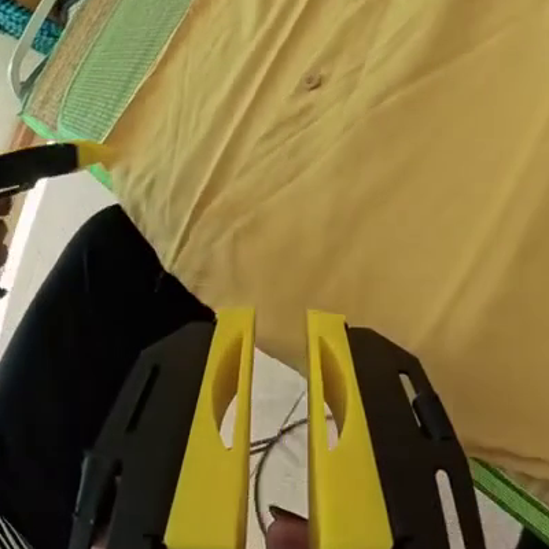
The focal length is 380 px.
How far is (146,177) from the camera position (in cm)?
32.3

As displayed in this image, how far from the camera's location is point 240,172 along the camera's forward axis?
10.05 inches

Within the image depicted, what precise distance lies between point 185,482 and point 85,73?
2.115 feet

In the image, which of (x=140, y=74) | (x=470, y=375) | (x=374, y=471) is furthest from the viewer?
(x=140, y=74)

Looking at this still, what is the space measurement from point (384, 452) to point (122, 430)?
56mm

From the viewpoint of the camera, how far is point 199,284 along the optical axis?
25.7 cm

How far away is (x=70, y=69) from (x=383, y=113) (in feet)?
2.072

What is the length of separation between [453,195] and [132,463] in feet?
0.559

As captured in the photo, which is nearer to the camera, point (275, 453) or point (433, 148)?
point (433, 148)

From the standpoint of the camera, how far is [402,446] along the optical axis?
0.072m

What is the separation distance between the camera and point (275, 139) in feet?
0.805

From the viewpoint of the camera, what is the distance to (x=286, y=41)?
10.39 inches

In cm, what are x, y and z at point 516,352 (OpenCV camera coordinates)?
(10.1, 3.0, 13.9)

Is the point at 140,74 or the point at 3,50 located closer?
the point at 140,74

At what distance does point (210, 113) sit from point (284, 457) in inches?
26.34

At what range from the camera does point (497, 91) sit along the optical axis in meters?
0.166

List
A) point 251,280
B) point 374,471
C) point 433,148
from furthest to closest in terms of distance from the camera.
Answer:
point 251,280 > point 433,148 > point 374,471

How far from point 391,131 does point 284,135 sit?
0.072 meters

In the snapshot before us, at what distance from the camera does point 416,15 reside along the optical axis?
0.668ft

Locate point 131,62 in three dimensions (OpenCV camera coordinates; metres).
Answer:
(-0.175, -0.266, 0.425)

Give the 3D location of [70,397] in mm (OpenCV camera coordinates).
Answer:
(-157, 90, 260)

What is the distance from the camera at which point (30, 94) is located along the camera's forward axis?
0.701 metres
